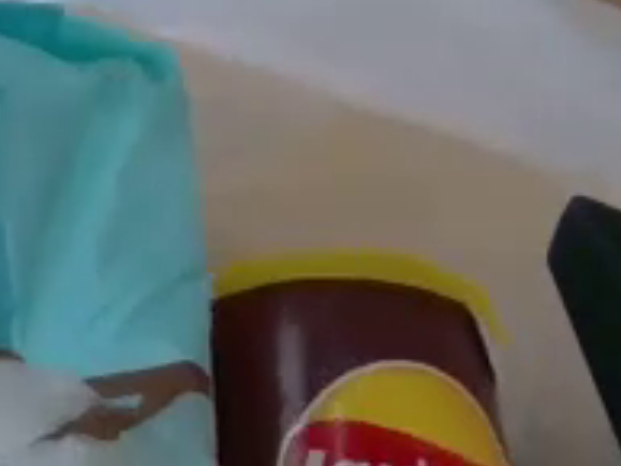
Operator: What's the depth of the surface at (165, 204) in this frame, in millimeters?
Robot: 164
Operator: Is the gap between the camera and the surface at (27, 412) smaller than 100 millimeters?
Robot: nope
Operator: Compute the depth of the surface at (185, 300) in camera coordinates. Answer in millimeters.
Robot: 158
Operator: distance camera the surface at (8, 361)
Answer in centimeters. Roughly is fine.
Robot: 14
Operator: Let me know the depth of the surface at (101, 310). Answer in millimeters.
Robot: 152
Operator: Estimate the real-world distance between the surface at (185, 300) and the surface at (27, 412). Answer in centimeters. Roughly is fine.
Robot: 3
